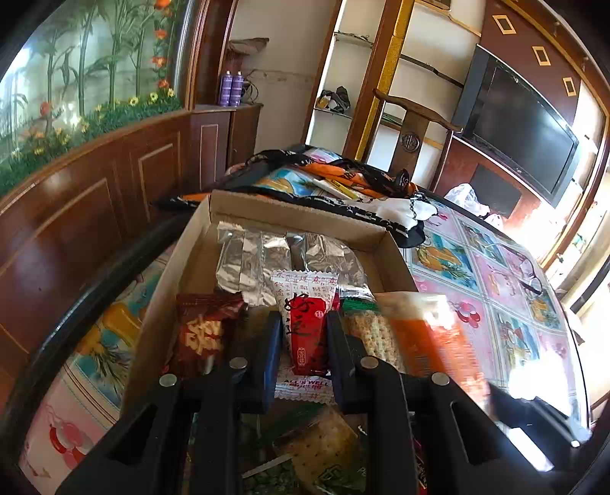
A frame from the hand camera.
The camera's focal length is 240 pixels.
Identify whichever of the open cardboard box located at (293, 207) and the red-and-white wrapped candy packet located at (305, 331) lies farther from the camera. open cardboard box
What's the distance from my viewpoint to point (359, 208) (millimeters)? 309
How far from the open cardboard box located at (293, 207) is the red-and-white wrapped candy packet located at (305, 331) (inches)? 6.0
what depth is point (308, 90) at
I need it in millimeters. 1240
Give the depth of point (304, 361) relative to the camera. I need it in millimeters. 101
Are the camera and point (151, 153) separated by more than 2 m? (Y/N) N
